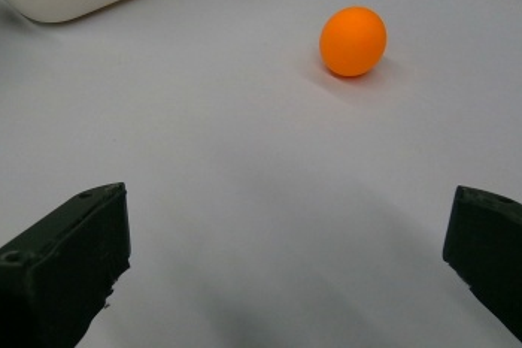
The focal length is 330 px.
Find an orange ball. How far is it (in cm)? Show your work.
Position in the image: (352, 39)
Endpoints: (319, 41), (385, 41)
Apparent size = 385 − 319 = 66 px
Actual size ≈ 3.8 cm
Depth = focal length × actual size / apparent size = 330 × 3.8 / 66 = 19.0 cm
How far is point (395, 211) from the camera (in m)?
0.151
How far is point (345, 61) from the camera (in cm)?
19.5
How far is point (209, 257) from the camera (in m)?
0.141
